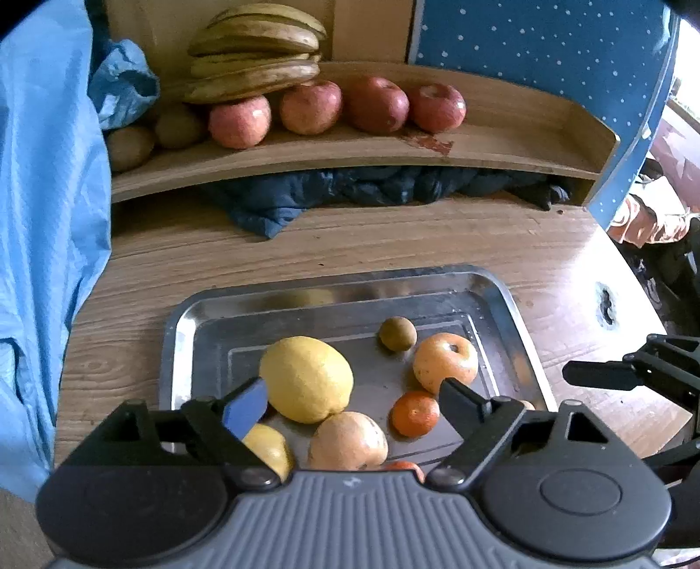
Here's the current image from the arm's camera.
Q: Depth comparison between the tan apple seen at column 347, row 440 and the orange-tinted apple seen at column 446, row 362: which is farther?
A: the orange-tinted apple
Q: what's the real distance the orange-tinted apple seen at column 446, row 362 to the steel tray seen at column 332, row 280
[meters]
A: 0.118m
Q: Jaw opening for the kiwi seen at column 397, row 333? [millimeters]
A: 30mm
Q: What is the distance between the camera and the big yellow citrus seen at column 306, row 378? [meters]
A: 0.190m
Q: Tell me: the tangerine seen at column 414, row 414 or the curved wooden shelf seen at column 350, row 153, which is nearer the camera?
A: the tangerine
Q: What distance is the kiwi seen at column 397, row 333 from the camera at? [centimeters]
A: 24.5cm
